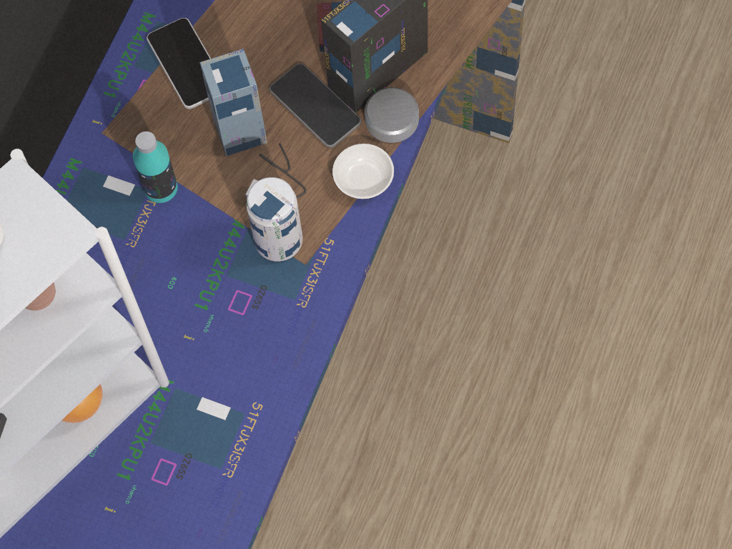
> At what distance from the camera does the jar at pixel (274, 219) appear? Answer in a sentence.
The camera is 2.51 m from the jar at pixel (274, 219).
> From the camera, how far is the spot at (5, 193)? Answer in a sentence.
It's 2.11 m away.
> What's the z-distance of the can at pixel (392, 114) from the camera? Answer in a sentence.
That's 2.70 m.
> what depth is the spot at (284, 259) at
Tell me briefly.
2.64 m, roughly.
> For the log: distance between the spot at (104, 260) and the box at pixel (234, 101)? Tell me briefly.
0.32 m
